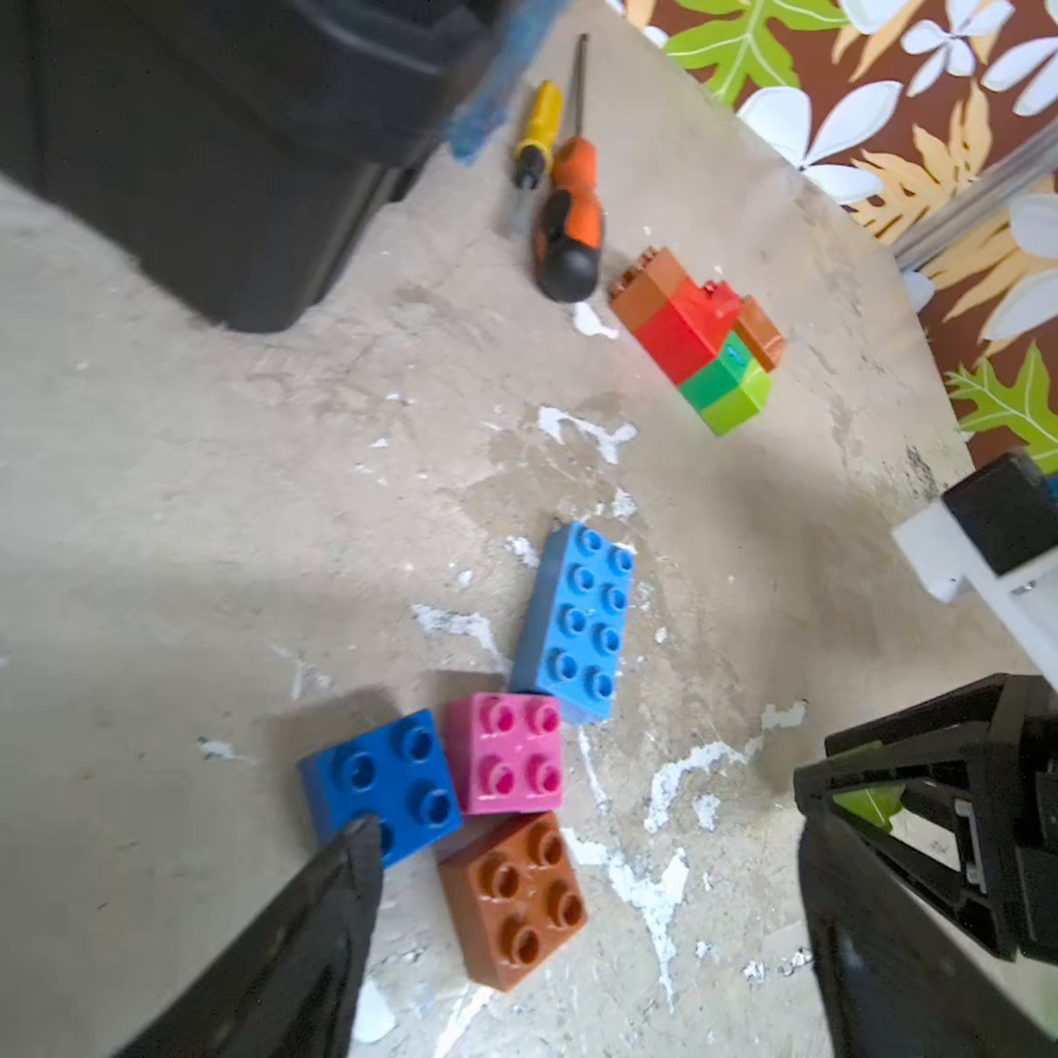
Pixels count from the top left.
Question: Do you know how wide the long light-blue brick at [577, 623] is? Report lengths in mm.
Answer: around 36 mm

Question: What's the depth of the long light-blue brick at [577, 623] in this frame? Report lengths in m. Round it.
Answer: around 0.21 m

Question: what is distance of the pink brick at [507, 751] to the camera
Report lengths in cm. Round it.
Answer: around 18 cm

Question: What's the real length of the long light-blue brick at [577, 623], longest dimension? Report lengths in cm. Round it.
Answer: around 6 cm

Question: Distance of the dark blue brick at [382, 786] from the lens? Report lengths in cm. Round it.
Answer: around 15 cm

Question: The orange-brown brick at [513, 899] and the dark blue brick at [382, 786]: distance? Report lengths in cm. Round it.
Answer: around 5 cm

